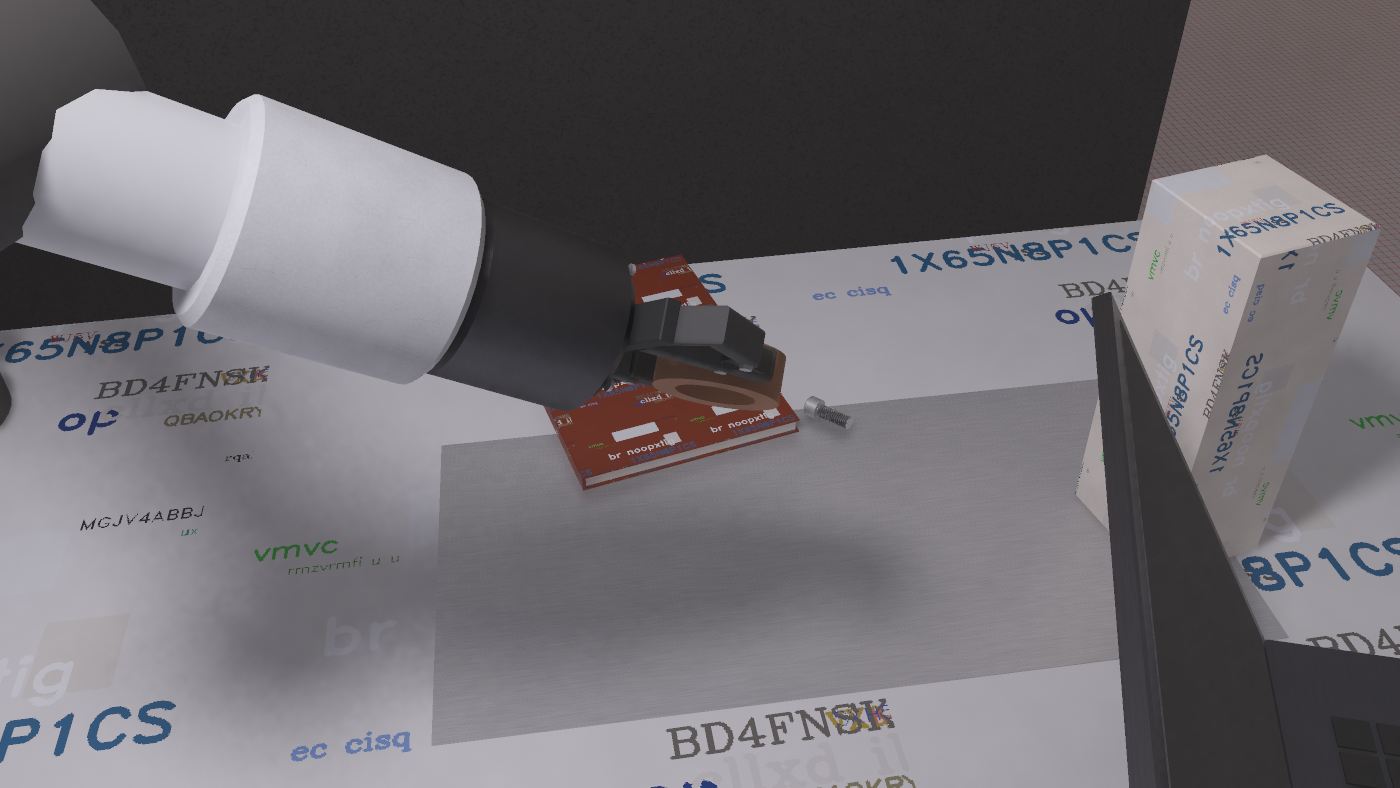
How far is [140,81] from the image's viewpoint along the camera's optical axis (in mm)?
347

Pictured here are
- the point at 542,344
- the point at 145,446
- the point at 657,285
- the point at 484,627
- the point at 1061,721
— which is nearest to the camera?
the point at 542,344

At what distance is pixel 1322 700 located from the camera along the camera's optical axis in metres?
0.555

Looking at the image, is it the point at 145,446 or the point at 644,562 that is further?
the point at 145,446

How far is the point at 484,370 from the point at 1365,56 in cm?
280.6

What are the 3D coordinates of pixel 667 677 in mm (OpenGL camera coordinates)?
(-16, -136, -583)

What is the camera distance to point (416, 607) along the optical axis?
62.1 centimetres

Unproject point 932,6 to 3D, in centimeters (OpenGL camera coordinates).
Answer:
(19.6, 32.7, -102.8)

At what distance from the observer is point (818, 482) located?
688 millimetres

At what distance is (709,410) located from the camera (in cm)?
72.4

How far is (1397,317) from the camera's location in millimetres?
807

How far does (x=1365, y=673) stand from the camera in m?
0.567

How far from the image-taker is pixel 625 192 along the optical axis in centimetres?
109.1

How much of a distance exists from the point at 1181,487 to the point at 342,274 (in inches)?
13.22

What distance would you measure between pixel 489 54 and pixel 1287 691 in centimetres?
74.4

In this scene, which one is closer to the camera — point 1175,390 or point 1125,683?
point 1125,683

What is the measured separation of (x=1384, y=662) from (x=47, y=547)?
2.228 feet
